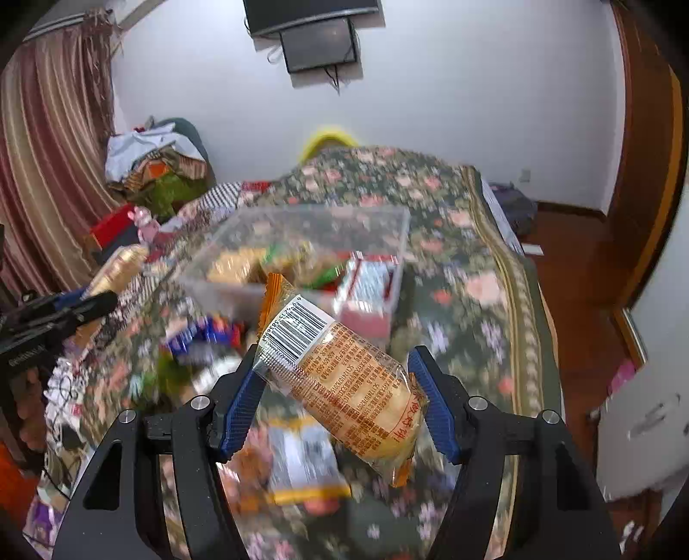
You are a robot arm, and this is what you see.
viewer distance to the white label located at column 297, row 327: 10 cm.
